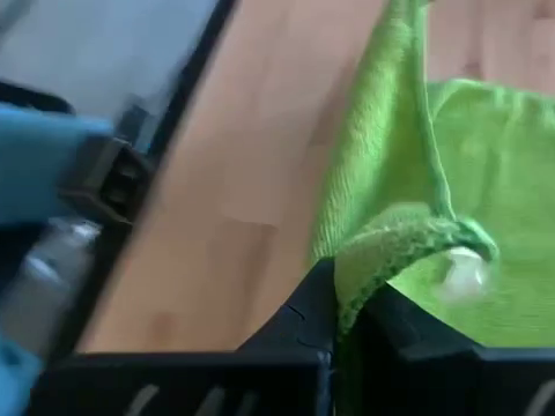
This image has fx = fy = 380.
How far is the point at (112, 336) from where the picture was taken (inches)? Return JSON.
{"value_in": 9.1}

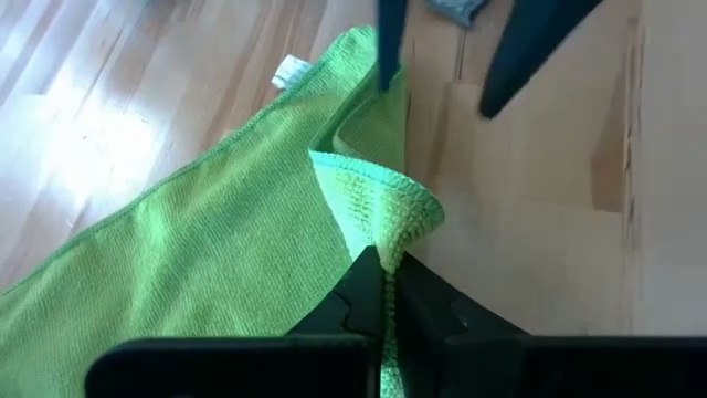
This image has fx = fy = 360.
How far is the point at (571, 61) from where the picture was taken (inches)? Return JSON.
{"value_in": 7.4}

